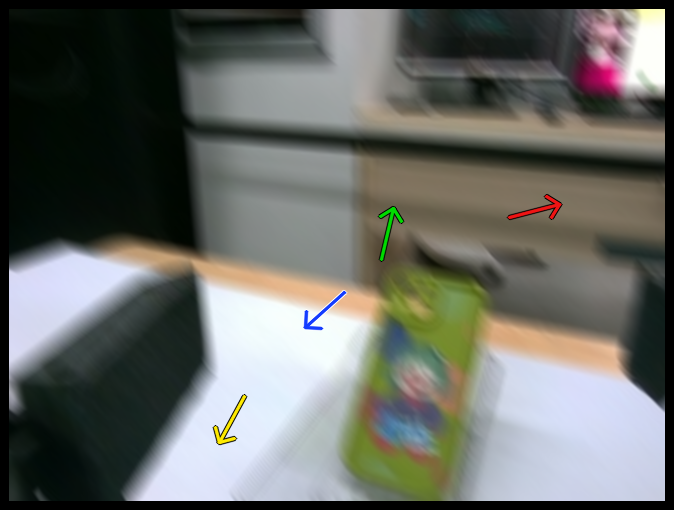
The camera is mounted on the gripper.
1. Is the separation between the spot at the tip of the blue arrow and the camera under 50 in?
yes
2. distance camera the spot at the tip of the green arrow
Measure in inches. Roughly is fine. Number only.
63
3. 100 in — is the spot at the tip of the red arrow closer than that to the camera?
yes
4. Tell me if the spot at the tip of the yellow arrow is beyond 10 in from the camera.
yes
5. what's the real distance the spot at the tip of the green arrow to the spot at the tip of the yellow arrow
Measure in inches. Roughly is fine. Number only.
52
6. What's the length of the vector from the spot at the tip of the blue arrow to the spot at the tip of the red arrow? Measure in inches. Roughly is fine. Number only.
44
